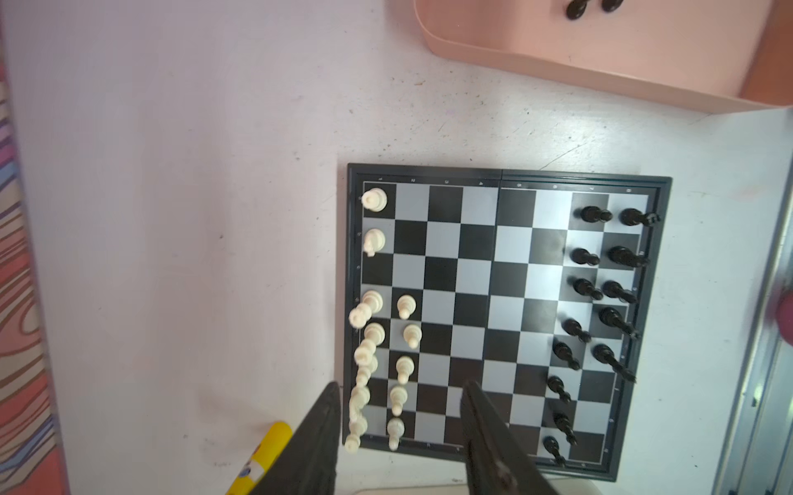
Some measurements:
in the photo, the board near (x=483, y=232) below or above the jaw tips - above
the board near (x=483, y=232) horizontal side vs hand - right
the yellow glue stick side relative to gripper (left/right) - left
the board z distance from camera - 23 cm
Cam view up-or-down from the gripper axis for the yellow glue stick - down
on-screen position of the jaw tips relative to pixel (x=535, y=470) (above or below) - above
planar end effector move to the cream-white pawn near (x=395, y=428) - left by 0 cm, then down by 17 cm
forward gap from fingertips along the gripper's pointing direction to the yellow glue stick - 9 cm
